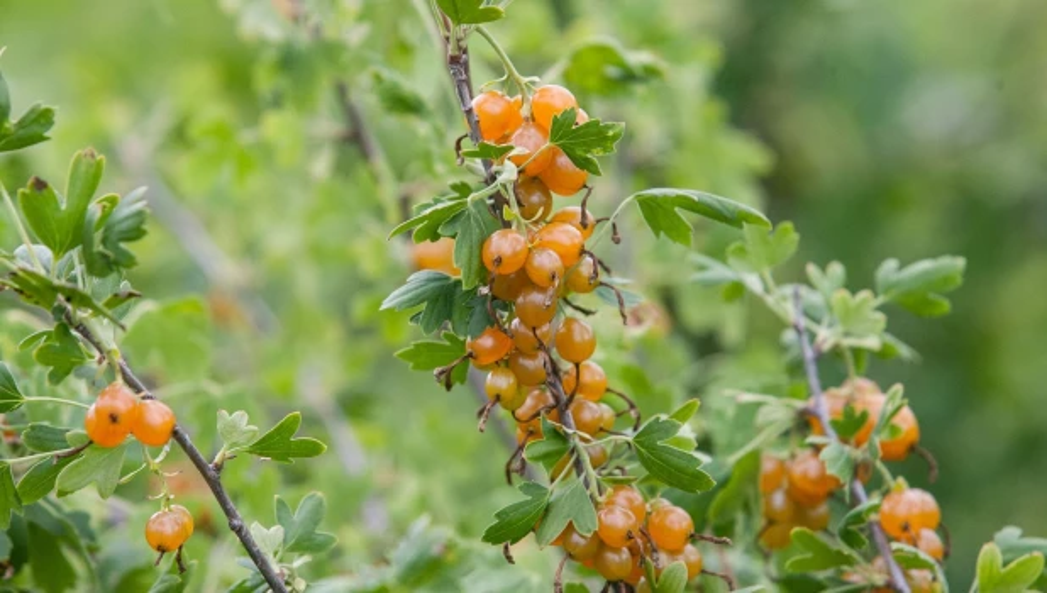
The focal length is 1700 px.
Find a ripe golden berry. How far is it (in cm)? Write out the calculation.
Location: (112, 415)
Edges: (97, 444), (127, 388)
Apparent size = √((127 - 97)² + (444 - 388)²) = 64 px
Actual size ≈ 1.1 cm
Depth = focal length · actual size / apparent size = 1700 · 1.1 / 64 = 29.2 cm
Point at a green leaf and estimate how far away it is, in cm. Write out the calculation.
Location: (695, 204)
Edges: (641, 209), (770, 221)
Apparent size = √((770 - 641)² + (221 - 209)²) = 130 px
Actual size ≈ 2.4 cm
Depth = focal length · actual size / apparent size = 1700 · 2.4 / 130 = 31.4 cm
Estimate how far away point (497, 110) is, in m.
0.32
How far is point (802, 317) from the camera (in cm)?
38.2
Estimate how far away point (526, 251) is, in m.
0.30
